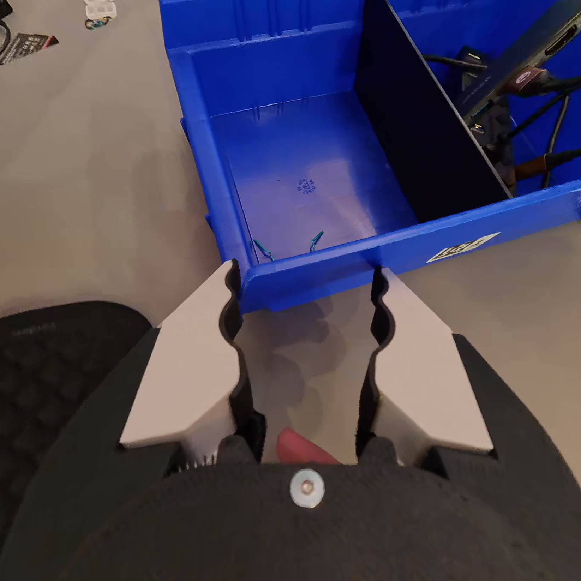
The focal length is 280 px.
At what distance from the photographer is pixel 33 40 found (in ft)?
1.127

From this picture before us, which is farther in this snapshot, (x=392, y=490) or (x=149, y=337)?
(x=149, y=337)

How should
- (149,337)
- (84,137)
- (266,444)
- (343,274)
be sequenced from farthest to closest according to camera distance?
(84,137) > (266,444) > (343,274) > (149,337)

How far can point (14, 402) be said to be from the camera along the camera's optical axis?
0.167 metres

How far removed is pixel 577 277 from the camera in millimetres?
204

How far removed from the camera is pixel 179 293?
0.205m

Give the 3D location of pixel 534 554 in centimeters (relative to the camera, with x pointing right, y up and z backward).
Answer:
(3.7, -4.0, -4.1)

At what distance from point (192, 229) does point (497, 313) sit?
233 mm

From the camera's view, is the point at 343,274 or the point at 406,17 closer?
the point at 343,274

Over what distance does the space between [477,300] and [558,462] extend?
0.169 metres

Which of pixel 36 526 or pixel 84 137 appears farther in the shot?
pixel 84 137

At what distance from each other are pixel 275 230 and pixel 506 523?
193mm

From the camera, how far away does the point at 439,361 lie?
0.077m

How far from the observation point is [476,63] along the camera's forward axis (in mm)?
227

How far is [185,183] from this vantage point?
0.772ft

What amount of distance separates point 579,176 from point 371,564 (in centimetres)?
29.7

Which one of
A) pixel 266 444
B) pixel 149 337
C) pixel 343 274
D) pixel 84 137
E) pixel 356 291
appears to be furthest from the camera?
pixel 84 137

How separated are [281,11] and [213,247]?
167 mm

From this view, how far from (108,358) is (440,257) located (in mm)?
208

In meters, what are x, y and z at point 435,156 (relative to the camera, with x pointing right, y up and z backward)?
(0.093, 0.085, -0.177)

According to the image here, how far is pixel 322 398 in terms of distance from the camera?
0.180m

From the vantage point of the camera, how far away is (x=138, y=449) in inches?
2.39

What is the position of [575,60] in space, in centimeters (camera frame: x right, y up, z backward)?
(20.0, 16.1, -18.9)
